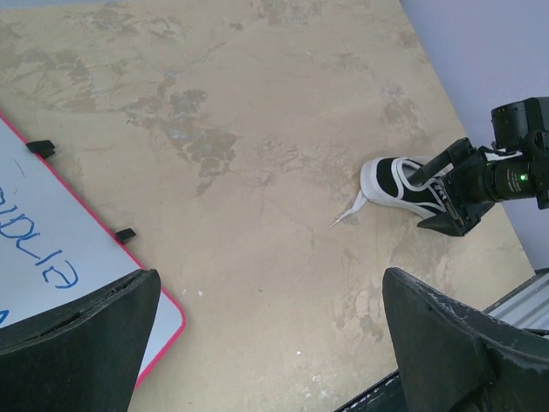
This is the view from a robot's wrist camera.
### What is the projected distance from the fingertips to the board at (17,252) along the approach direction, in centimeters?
Around 12.9 centimeters forward.

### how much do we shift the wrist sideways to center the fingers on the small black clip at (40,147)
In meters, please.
Approximately 0.302 meters to the left.

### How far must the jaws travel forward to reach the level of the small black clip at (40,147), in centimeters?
I'd say 29.0 centimeters.

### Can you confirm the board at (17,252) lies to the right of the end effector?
no

